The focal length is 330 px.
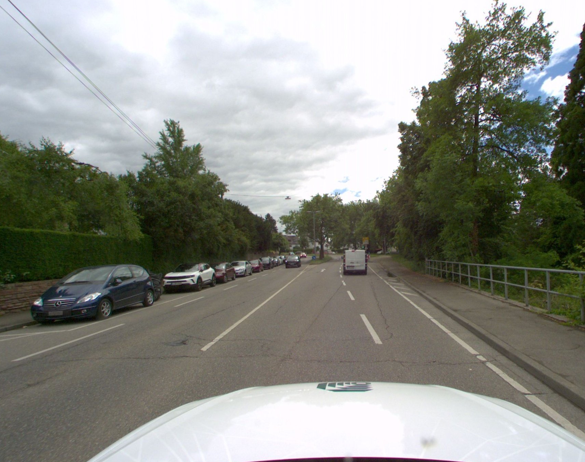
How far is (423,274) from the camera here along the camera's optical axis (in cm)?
2210

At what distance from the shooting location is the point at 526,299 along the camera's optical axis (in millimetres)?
8696

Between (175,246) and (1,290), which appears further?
(175,246)

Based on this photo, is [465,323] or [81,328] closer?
[465,323]

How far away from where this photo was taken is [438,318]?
24.6 ft

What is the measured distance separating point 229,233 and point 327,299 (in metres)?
22.7

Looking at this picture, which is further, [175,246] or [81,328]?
[175,246]

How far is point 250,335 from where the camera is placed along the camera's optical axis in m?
6.57

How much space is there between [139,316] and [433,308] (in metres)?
8.64

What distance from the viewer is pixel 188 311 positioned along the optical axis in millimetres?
10506

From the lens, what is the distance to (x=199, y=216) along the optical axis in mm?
24873

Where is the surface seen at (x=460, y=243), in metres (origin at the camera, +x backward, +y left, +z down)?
(-14.76, -8.03, 0.59)

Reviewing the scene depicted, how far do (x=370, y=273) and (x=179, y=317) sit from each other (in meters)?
19.1

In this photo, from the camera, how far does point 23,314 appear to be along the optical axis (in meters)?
11.6

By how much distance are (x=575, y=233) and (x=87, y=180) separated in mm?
32868

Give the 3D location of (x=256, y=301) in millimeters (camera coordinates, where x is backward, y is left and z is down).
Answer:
(-11792, 1199, 2469)

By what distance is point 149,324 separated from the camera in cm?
859

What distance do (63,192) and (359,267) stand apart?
17679 millimetres

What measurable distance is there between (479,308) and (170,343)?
23.7ft

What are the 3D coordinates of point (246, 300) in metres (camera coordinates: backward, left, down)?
(-12.34, 1.61, 2.55)

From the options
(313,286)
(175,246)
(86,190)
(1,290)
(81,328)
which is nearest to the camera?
(81,328)

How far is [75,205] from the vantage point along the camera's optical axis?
17.2 metres

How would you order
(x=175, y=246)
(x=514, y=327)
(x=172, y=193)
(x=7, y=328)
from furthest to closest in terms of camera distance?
(x=175, y=246), (x=172, y=193), (x=7, y=328), (x=514, y=327)
